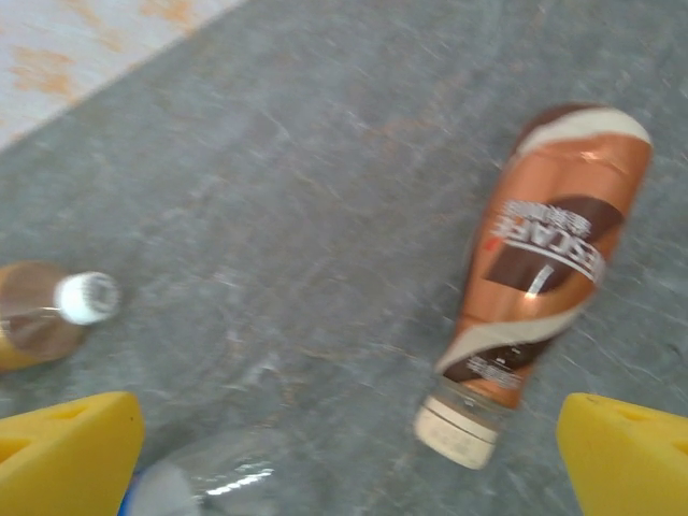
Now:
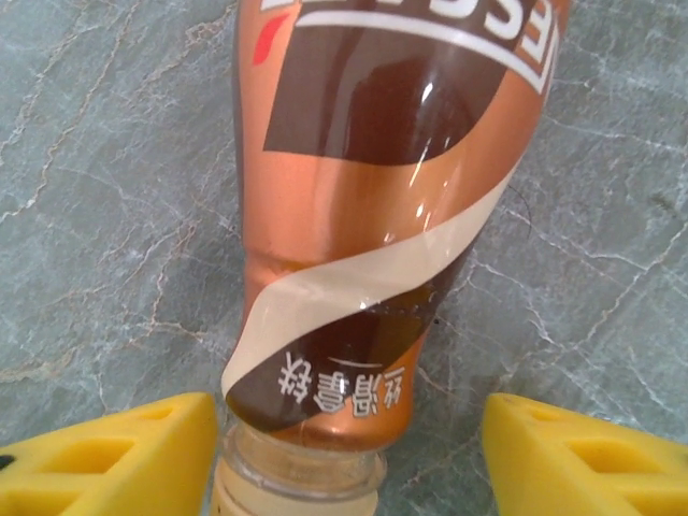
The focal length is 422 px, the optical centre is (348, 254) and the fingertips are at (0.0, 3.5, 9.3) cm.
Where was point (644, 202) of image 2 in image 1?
[662, 345]
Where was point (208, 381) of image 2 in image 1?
[412, 379]
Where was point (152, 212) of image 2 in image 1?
[399, 294]
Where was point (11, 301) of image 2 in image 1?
[323, 320]
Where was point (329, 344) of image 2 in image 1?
[491, 354]
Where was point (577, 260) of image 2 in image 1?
[621, 367]
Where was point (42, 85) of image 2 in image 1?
[359, 227]
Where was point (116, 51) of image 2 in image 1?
[398, 218]
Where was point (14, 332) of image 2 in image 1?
[320, 334]
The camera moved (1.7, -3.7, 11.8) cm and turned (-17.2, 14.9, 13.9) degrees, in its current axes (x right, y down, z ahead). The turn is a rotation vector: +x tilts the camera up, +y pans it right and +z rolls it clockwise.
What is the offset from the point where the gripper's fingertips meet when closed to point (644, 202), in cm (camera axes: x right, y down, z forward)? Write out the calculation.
Match in image 1: (662, 345)
Lens distortion: small
With the camera's turn undone = (662, 345) rotated by (17.2, -14.9, -13.9) degrees = (514, 158)
Shift in x = 514 - 644 = -130 px
Pixels from centre = 514 - 348 = 166 px
Depth = (focal length * move right - pixels from centre * move ahead) / shift = (422 * 1.7 - 166 * 11.8) / (-130) = (717.4 - 1958.8) / (-130) = -1241.4 / (-130) = 9.5 cm
Right of the camera = (x - centre x) * depth / focal length = (644 - 348) * 9.5 / 422 = 6.7 cm
Down from the camera = (y - centre y) * depth / focal length = (202 - 254) * 9.5 / 422 = -1.2 cm
Offset = (right, down, depth) - fingertips = (6.7, -1.2, 9.5) - (0.0, 3.5, 9.3) = (6.7, -4.7, 0.2) cm
Is that point where the fingertips would close? no
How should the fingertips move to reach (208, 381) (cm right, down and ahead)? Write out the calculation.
Match in image 1: (412, 379)
Lens distortion: small
With the camera's turn undone = (412, 379) rotated by (17.2, -14.9, -13.9) degrees = (313, 244)
Shift in y = 244 - 381 = -137 px
Pixels from centre = 244 - 254 = -10 px
Depth = (focal length * move down - pixels from centre * move ahead) / shift = (422 * (-3.7) - (-10) * 11.8) / (-137) = (-1561.4 - (-118)) / (-137) = -1443.4 / (-137) = 10.5 cm
Right of the camera = (x - centre x) * depth / focal length = (208 - 348) * 10.5 / 422 = -3.5 cm
Down from the camera = (y - centre y) * depth / focal length = (381 - 254) * 10.5 / 422 = 3.2 cm
Offset = (right, down, depth) - fingertips = (-3.5, 3.2, 10.5) - (0.0, 3.5, 9.3) = (-3.5, -0.3, 1.2) cm
Is that point where the fingertips would close? maybe
